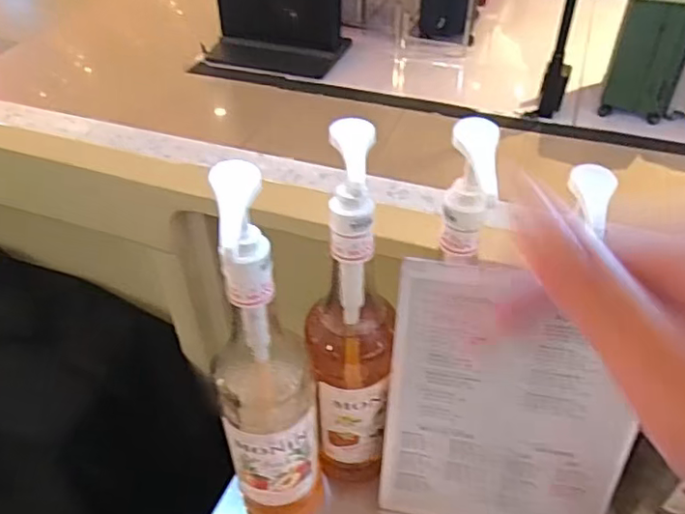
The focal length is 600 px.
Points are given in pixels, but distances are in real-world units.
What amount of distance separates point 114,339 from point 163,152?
1.134ft

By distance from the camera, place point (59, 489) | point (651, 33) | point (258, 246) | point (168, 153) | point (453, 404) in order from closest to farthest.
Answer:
1. point (258, 246)
2. point (453, 404)
3. point (59, 489)
4. point (168, 153)
5. point (651, 33)

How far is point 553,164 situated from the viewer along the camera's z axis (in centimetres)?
268.0

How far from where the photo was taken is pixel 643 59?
2.51 metres

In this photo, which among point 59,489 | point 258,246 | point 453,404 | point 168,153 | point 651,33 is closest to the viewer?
point 258,246

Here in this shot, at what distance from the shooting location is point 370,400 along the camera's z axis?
1.770 ft

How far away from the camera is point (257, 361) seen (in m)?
0.47

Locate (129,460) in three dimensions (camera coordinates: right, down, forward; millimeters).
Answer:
(-325, 311, 918)

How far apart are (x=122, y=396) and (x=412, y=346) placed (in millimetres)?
581

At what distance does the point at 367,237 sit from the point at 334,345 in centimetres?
12.2

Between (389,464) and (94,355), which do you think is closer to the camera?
(389,464)

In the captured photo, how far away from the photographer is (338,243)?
452 mm

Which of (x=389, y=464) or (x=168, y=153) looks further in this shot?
(x=168, y=153)

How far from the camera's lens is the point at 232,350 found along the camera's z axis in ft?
1.54

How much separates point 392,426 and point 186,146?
718 mm

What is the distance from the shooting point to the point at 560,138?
265.8 centimetres

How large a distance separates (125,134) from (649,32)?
2.23 metres

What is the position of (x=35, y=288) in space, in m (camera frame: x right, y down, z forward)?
(-0.476, 0.049, 0.929)

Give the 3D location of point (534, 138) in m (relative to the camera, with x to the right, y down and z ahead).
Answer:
(0.860, -0.529, 2.680)

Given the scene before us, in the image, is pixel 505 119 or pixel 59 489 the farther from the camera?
pixel 505 119

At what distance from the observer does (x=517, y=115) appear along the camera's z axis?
2725mm

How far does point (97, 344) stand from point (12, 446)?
195mm

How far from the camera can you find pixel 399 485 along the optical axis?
0.59 metres
